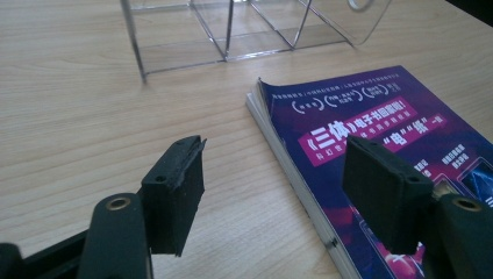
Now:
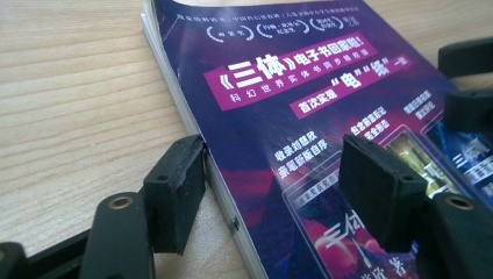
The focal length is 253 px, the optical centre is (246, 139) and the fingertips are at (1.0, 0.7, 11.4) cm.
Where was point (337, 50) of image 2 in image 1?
[386, 114]
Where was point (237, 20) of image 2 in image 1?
[310, 94]
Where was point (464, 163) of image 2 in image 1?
out of view
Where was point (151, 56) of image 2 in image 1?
[254, 123]
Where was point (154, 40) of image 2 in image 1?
[260, 115]
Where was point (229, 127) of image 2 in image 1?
[320, 178]
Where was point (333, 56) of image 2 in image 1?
[383, 119]
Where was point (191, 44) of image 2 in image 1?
[285, 117]
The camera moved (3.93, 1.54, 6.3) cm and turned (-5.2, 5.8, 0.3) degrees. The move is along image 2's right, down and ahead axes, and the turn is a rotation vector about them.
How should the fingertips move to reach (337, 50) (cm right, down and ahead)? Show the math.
Match in image 1: (386, 114)
Lens distortion: small
Without the rotation = (386, 114) rotated by (5.2, -5.8, -0.3) degrees = (356, 92)
Disparity in y = 92 - 50 = 42 px
Pixels from centre = 92 - 139 = -47 px
Depth = (focal length · move down - pixels from centre · move ahead) / disparity = (253 · 1.54 - (-47) · 6.3) / 42 = (389.62 - (-296.1)) / 42 = 685.72 / 42 = 16.3 cm
Right of the camera = (x - centre x) · depth / focal length = (337 - 246) · 16.3 / 253 = 5.9 cm
Down from the camera = (y - centre y) · depth / focal length = (50 - 139) · 16.3 / 253 = -5.7 cm
From the fingertips = (right, down, depth) - fingertips = (5.9, -5.7, 16.3) - (1.0, 0.7, 11.4) = (4.9, -6.4, 4.9) cm
Between the fingers? no
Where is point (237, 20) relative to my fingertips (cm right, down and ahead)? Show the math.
Match in image 1: (310, 94)
Lens distortion: small
Without the rotation = (310, 94) rotated by (5.2, -5.8, -0.3) degrees = (284, 71)
Disparity in y = 71 - 20 = 51 px
Pixels from centre = 71 - 139 = -68 px
Depth = (focal length · move down - pixels from centre · move ahead) / disparity = (253 · 1.54 - (-68) · 6.3) / 51 = (389.62 - (-428.4)) / 51 = 818.02 / 51 = 16.0 cm
Right of the camera = (x - centre x) · depth / focal length = (237 - 246) · 16.0 / 253 = -0.6 cm
Down from the camera = (y - centre y) · depth / focal length = (20 - 139) · 16.0 / 253 = -7.5 cm
From the fingertips = (right, down, depth) - fingertips = (-0.6, -7.5, 16.0) - (1.0, 0.7, 11.4) = (-1.6, -8.2, 4.6) cm
Between the fingers? no
